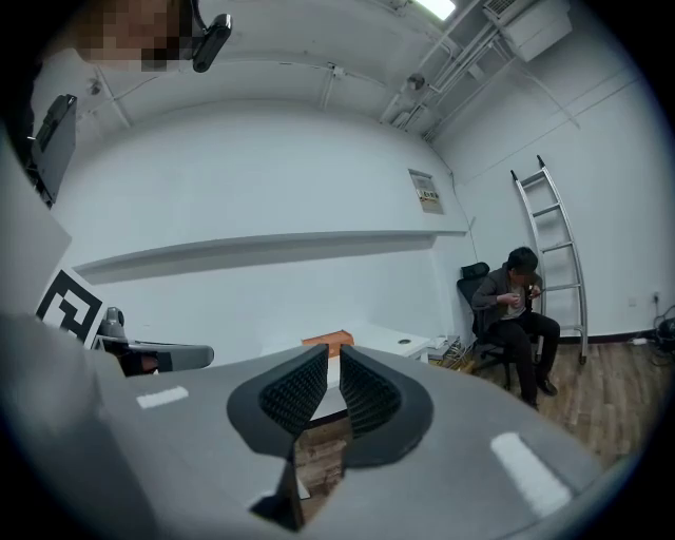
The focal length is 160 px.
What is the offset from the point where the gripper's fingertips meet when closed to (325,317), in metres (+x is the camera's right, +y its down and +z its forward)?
(-0.068, 0.331, 1.062)

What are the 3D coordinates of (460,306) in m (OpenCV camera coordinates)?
(1.495, 0.470, 1.590)

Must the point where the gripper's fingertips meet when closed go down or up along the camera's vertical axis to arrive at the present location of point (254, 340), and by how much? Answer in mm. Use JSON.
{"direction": "down", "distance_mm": 451}

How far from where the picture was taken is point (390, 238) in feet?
4.993

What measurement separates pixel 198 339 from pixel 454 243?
8.918 feet

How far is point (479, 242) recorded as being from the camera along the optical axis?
168.0cm

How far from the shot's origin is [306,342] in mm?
794

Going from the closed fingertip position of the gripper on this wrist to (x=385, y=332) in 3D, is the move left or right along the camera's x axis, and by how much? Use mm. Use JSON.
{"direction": "right", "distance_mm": 332}

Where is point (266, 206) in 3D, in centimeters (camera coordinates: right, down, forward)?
(-47.3, -41.9, 100.6)

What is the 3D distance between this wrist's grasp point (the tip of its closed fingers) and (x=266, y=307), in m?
1.076

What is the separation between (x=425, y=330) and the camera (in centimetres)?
146.5

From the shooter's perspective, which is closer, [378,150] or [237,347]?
[237,347]

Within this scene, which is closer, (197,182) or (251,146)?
(197,182)

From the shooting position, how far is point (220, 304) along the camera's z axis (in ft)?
3.095

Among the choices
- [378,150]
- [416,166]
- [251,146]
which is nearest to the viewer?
[251,146]

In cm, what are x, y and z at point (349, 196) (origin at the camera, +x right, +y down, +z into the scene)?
(11.9, -58.1, 124.5)

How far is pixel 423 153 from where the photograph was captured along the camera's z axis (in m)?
1.838

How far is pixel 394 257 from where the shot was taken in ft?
4.898

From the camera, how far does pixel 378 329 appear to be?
3.476 feet

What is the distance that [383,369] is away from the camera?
72 millimetres

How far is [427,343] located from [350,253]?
0.886m

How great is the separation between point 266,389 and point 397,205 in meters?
1.630

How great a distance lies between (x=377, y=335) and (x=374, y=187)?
1.252 metres

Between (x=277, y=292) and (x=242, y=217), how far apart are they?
56.9cm

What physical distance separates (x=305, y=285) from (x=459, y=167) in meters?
2.633

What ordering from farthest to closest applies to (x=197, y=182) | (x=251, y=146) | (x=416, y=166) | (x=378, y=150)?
1. (x=416, y=166)
2. (x=378, y=150)
3. (x=251, y=146)
4. (x=197, y=182)

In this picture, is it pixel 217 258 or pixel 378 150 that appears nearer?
pixel 217 258
